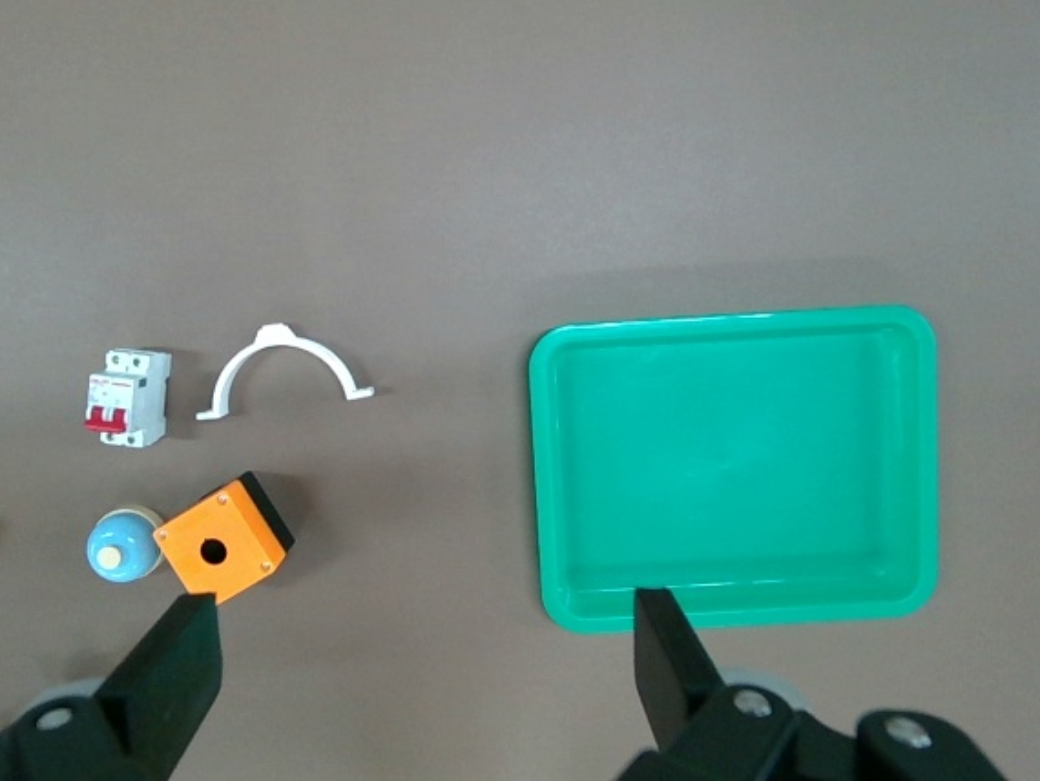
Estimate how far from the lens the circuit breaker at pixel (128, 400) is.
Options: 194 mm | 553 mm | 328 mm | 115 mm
553 mm
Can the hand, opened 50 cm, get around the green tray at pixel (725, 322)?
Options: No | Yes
Yes
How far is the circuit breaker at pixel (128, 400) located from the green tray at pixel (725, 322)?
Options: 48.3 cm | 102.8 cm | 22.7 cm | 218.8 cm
48.3 cm
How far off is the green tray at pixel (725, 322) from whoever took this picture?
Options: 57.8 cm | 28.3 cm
57.8 cm
